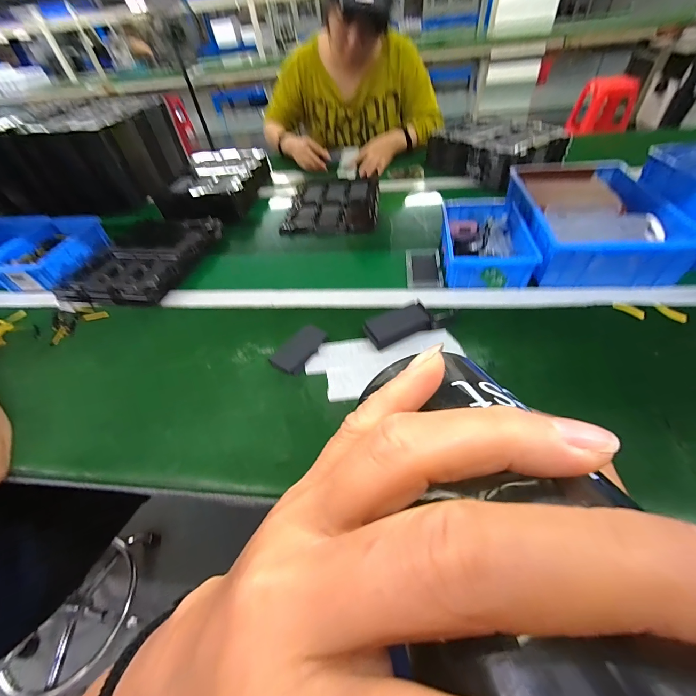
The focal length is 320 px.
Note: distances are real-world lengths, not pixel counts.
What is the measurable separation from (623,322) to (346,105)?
3.277 ft

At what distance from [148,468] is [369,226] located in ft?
1.964

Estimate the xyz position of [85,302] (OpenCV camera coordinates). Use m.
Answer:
(-0.495, -0.086, 0.595)

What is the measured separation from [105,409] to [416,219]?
26.56 inches

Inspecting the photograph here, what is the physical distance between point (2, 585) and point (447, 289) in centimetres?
82.7

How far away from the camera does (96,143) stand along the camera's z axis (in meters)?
0.777

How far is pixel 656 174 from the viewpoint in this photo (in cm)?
53.4

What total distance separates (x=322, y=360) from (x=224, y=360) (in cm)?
14.7

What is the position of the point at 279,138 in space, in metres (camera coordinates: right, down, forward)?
(-0.217, -0.668, 1.006)

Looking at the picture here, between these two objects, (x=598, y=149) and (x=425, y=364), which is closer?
(x=425, y=364)

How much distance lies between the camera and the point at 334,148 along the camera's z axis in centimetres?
106.5

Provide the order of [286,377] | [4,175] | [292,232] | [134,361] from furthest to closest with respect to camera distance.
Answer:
[4,175] → [292,232] → [134,361] → [286,377]

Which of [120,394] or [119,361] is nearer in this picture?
[120,394]

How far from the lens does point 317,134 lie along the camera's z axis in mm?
1060

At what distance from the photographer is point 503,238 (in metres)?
0.592

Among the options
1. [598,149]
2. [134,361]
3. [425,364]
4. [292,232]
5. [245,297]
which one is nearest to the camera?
[425,364]

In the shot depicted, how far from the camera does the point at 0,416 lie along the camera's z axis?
40.9cm

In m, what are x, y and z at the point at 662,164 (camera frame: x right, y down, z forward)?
(0.525, -0.307, 0.527)

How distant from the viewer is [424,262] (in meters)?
0.588

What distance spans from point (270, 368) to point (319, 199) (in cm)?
53.1

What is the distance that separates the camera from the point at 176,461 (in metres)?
0.370

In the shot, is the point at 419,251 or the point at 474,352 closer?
the point at 474,352

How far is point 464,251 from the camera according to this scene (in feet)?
1.868
